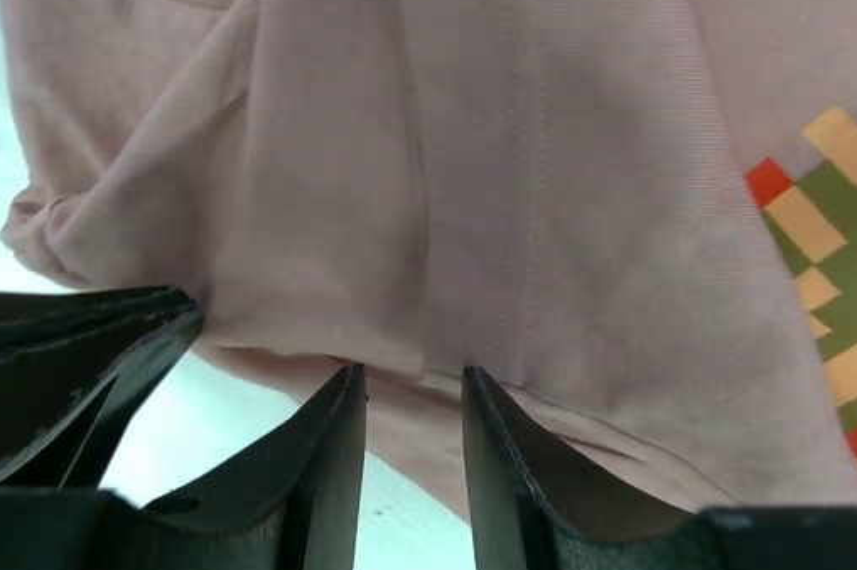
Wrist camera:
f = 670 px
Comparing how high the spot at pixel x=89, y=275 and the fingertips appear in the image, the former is higher.
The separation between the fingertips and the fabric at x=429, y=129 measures 5.4 centimeters.
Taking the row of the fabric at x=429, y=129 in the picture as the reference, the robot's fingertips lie below it.
